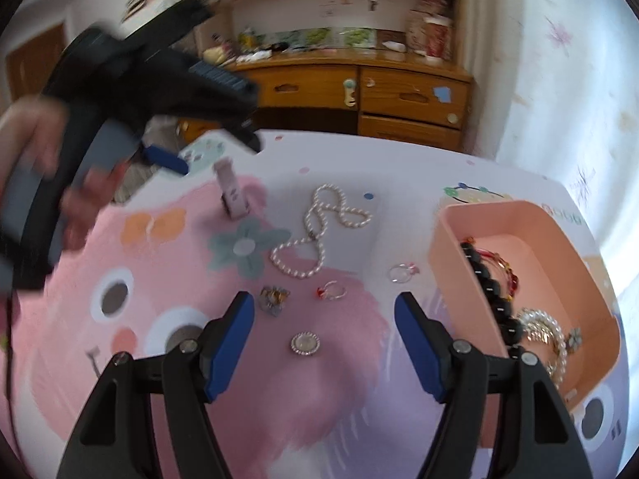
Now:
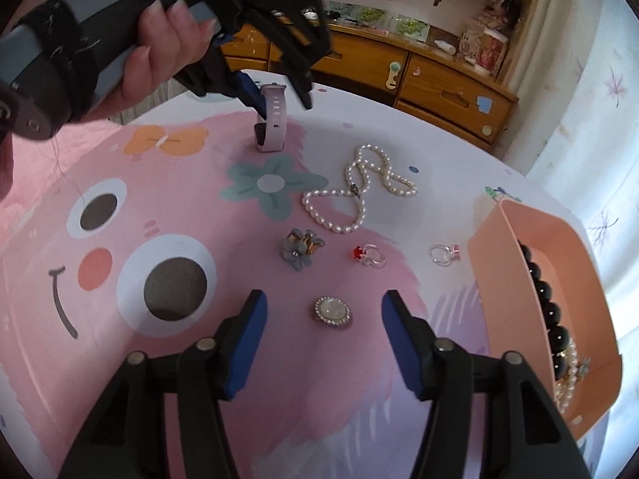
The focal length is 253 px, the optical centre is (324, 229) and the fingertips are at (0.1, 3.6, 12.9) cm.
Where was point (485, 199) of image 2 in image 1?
[444, 202]
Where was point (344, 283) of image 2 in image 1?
[313, 319]
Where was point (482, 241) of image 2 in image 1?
[439, 250]
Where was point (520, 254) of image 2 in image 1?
[464, 260]
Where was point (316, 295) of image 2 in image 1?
[291, 334]
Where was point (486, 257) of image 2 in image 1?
[441, 266]
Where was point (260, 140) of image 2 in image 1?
[227, 210]
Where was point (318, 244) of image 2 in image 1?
[285, 293]
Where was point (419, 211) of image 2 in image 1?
[376, 237]
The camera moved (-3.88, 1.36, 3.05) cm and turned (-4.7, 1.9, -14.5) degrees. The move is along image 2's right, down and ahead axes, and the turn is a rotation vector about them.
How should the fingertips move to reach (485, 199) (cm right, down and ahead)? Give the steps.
In image 1: (444, 202)
Lens distortion: too large to triangulate
Estimated depth ≈ 22.3 cm
Right of the camera ≈ 16.6 cm
Down from the camera ≈ -3.1 cm
From the fingertips = (right, down, depth) - fingertips = (16.6, -3.1, 22.3) - (0.1, 3.6, 12.9) = (16.5, -6.7, 9.4) cm
Would closing now pinch that exact spot? no
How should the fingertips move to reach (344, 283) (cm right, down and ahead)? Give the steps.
In image 1: (313, 319)
Lens distortion: small
Without the rotation = (313, 319) rotated by (4.7, -1.9, 14.5) degrees = (286, 290)
Parallax in x = 286 - 344 = -58 px
Pixels from centre = 286 - 324 = -38 px
Depth = (focal length · move right - pixels from centre · move ahead) / parallax = (253 · (-3.88) - (-38) · 3.05) / (-58) = (-981.64 - (-115.9)) / (-58) = -865.74 / (-58) = 14.9 cm
Right of the camera = (x - centre x) · depth / focal length = (344 - 324) · 14.9 / 253 = 1.2 cm
Down from the camera = (y - centre y) · depth / focal length = (283 - 229) · 14.9 / 253 = 3.2 cm
From the fingertips = (right, down, depth) - fingertips = (1.2, 3.2, 14.9) - (0.1, 3.6, 12.9) = (1.1, -0.4, 2.0) cm
Would closing now pinch that exact spot? no
